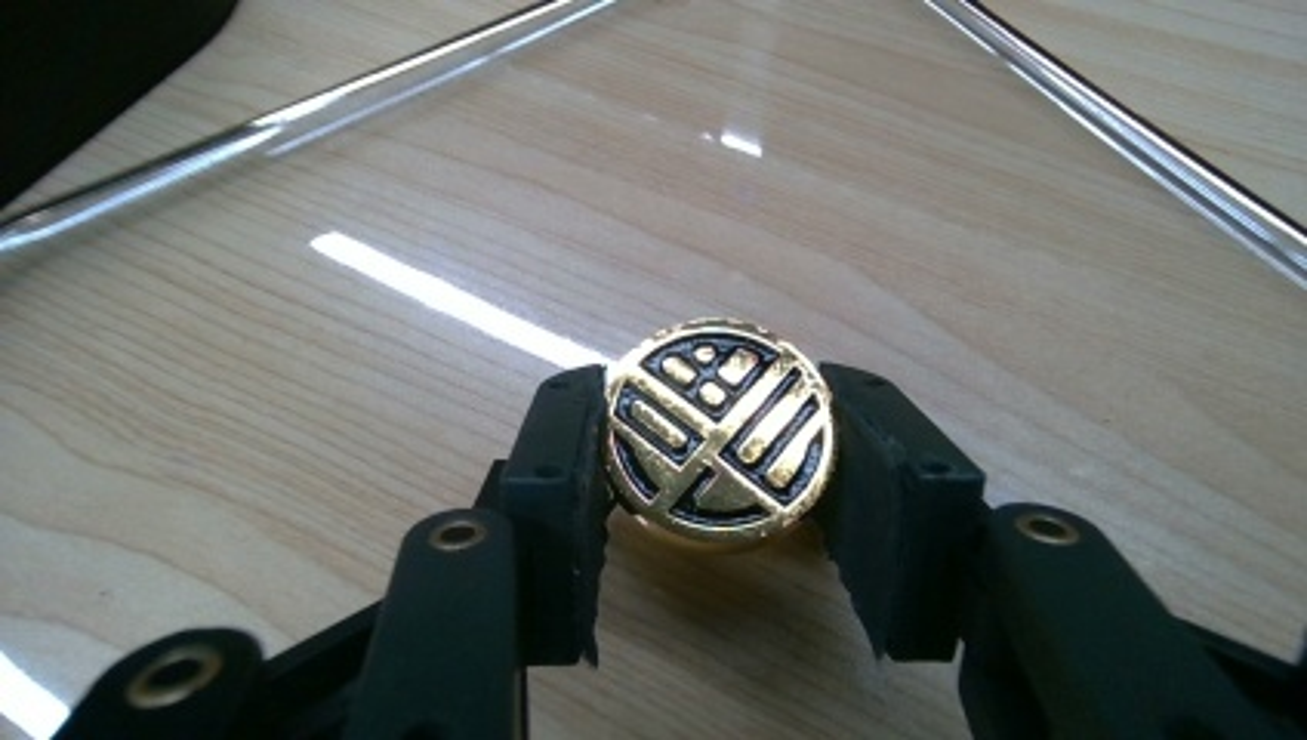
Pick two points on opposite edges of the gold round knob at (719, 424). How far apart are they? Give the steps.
Real size ≈ 3.1 cm
Opposite edges: (719, 319), (719, 547)
Size in the image = 547 − 319 = 228 px
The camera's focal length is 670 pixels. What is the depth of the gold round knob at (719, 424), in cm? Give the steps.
Distance from the camera = focal length × real size / size in the image = 670 × 3.1 / 228 = 9.1 cm
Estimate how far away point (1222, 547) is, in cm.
11.0
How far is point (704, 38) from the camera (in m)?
0.172
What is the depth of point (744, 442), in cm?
8.7
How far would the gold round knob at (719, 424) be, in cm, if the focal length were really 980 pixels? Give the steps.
Distance from the camera = focal length × real size / size in the image = 980 × 3.1 / 228 = 13.3 cm
